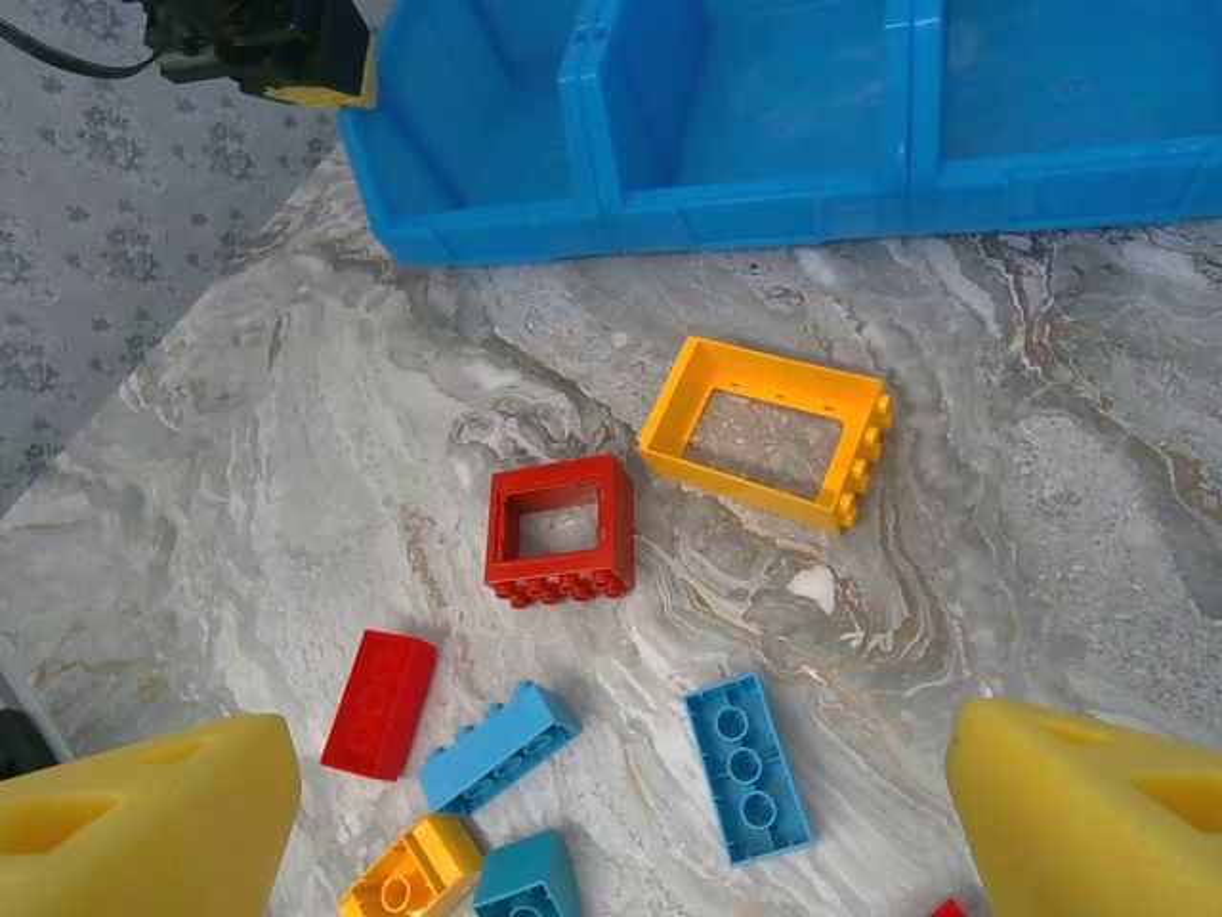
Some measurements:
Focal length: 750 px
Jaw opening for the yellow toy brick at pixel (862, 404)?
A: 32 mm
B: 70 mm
B
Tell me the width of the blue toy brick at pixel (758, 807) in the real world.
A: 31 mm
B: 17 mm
A
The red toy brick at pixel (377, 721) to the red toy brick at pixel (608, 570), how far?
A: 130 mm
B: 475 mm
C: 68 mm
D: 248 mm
A
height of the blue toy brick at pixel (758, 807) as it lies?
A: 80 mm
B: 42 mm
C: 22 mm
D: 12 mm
C
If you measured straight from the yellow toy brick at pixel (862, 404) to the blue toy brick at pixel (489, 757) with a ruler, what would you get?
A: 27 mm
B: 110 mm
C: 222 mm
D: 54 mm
C
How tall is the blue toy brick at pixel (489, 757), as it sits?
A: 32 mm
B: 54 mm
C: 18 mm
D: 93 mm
A
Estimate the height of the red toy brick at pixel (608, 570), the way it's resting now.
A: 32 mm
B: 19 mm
A
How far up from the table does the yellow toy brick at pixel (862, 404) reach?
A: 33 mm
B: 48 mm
A
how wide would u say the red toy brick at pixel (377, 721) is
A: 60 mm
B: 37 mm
B
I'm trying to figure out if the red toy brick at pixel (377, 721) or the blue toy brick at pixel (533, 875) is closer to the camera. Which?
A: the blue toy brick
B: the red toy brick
A
